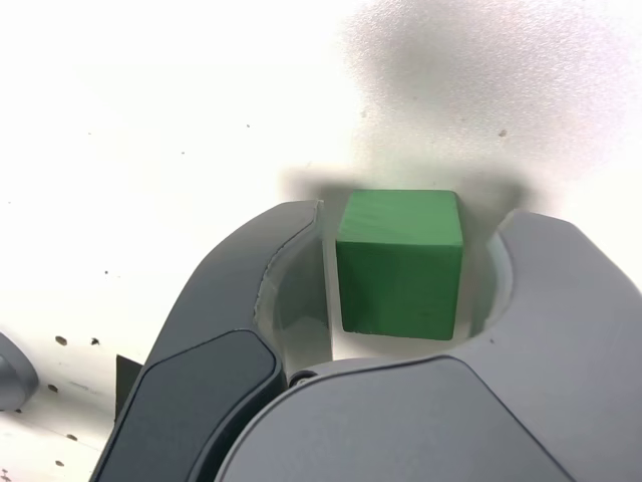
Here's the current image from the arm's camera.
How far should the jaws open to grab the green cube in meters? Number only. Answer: 0.040
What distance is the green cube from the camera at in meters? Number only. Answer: 0.127
